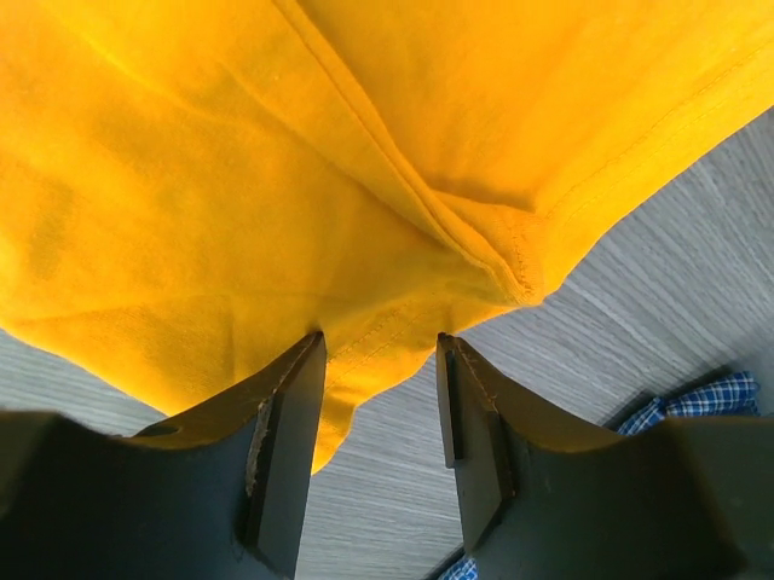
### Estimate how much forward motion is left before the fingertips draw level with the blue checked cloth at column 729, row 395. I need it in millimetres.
24

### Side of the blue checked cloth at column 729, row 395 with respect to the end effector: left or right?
right

